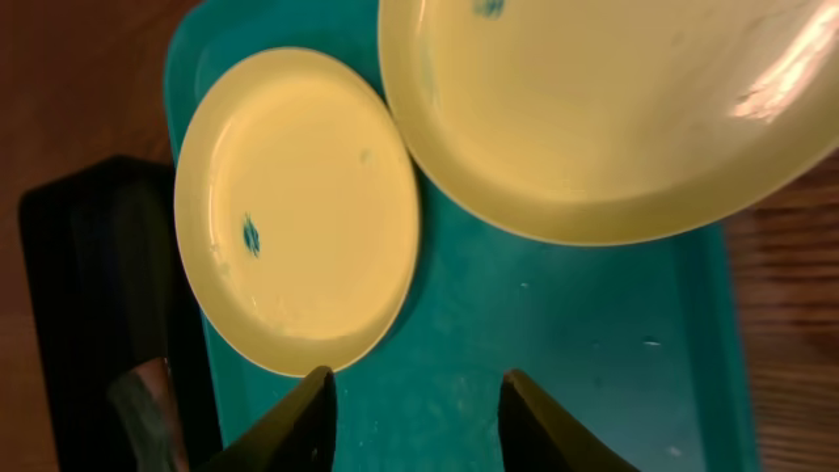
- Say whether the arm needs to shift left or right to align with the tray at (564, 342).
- right
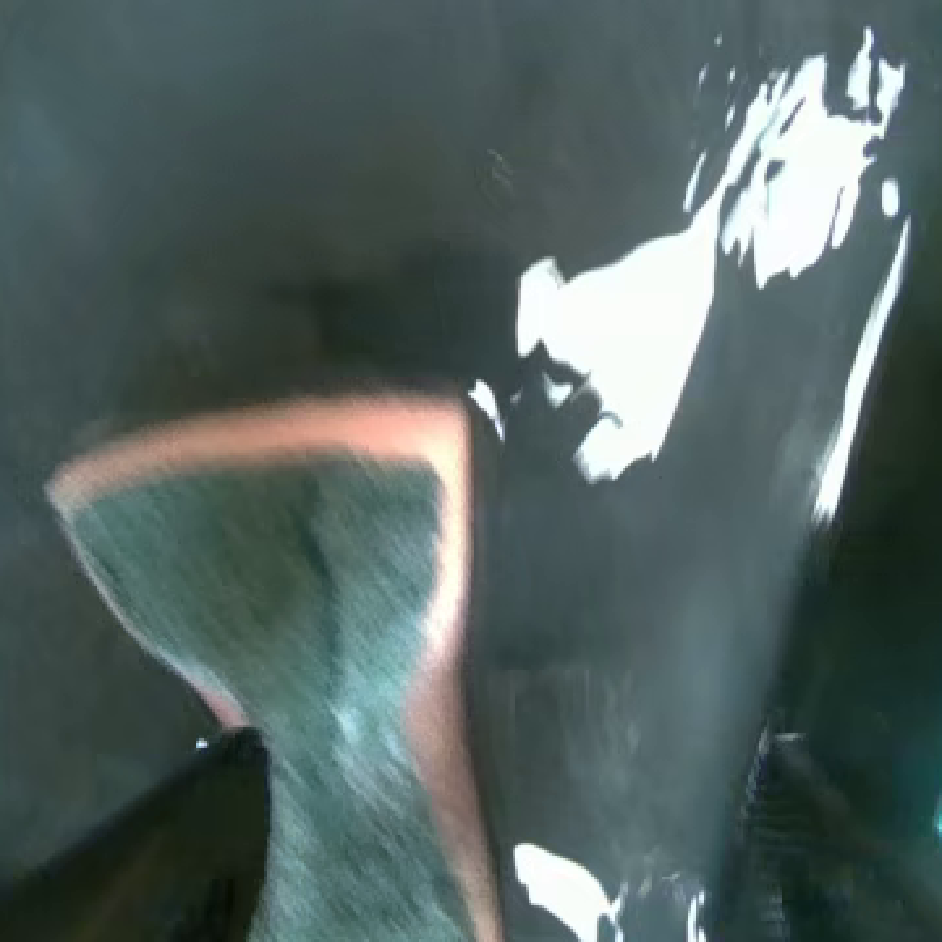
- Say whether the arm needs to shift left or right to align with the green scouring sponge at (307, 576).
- left
